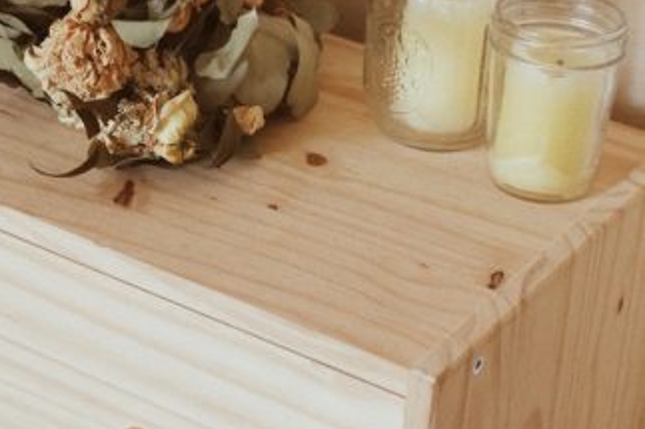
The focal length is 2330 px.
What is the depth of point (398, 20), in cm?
122.4
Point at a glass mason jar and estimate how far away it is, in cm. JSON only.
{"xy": [436, 14], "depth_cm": 120.3}
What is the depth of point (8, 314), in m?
1.214
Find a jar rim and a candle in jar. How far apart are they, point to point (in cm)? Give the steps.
Jar rim: pixel (560, 22), depth ≈ 119.5 cm
Candle in jar: pixel (444, 50), depth ≈ 120.4 cm
Gap in the image plane ≈ 6.0 cm
Depth gap = 120.4 - 119.5 = 0.9 cm
Distance = √(gap in the image plane² + depth gap²) = √(6.0² + 0.9²) = 6.1 cm
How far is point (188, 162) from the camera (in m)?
1.216
